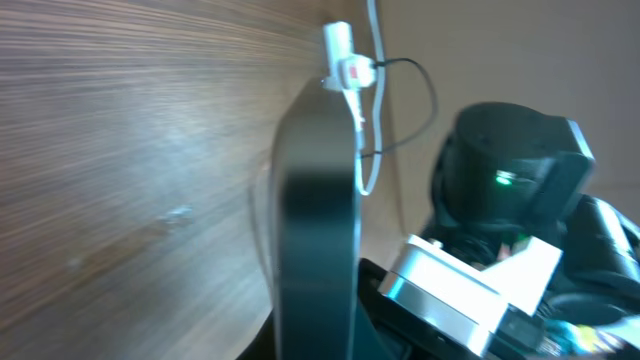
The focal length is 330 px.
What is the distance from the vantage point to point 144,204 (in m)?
0.213

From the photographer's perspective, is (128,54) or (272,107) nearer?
(128,54)

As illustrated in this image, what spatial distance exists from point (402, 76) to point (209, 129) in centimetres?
68.0

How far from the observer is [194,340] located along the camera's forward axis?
24.6 centimetres

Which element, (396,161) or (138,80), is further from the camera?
(396,161)

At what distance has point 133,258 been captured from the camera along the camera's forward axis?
8.06 inches

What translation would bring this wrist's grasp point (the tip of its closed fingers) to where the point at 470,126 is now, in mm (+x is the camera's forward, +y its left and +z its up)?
(84, -84, 64)

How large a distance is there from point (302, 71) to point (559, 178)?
32.6 cm

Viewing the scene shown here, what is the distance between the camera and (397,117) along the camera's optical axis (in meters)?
0.863

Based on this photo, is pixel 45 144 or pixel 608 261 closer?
pixel 45 144

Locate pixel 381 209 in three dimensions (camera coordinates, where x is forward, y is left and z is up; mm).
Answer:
(738, -138, -64)

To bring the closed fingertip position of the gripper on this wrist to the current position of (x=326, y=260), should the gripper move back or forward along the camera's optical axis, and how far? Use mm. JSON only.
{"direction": "back", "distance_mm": 40}

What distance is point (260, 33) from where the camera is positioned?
1.114 ft

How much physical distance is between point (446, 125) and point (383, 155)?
196 millimetres

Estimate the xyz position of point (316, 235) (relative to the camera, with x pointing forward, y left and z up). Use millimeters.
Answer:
(54, 1, -9)

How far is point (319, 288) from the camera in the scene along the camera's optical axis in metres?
0.057

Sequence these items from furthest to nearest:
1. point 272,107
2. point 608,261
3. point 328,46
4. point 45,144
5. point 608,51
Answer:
point 608,51, point 328,46, point 272,107, point 608,261, point 45,144

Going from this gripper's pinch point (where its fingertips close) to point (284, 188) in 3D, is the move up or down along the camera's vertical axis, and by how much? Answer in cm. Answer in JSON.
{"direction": "up", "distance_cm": 3.3}

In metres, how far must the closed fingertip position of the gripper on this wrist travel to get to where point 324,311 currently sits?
0.038

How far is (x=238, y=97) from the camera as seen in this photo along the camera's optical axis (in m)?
0.303

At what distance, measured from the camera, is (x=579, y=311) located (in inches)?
7.54

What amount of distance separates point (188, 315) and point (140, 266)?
5.9cm

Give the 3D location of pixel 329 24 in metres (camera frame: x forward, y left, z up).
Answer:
(0.507, -0.014, 0.246)

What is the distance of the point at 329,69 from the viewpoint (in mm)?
500

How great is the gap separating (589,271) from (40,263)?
297 millimetres

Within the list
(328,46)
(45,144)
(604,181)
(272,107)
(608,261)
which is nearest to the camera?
(45,144)

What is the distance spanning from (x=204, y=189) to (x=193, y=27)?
13.0 centimetres
